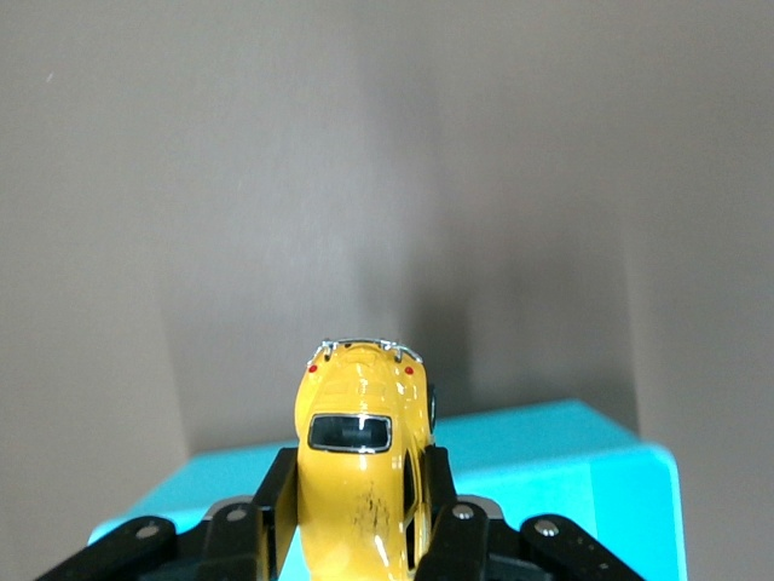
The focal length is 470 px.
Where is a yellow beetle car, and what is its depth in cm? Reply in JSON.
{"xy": [364, 402], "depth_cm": 14.4}
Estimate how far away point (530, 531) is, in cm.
10.7
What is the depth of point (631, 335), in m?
0.32
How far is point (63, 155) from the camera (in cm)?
30.5
